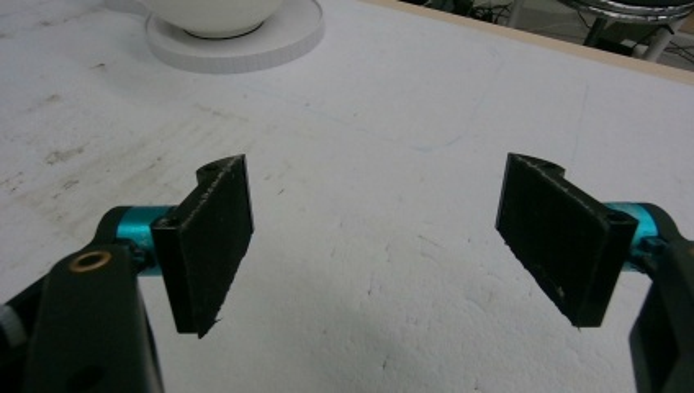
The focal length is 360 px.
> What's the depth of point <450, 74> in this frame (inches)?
Close to 11.8 inches.
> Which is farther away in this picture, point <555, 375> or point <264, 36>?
Point <264, 36> is further away.
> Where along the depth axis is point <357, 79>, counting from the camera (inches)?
I'd estimate 11.5 inches.
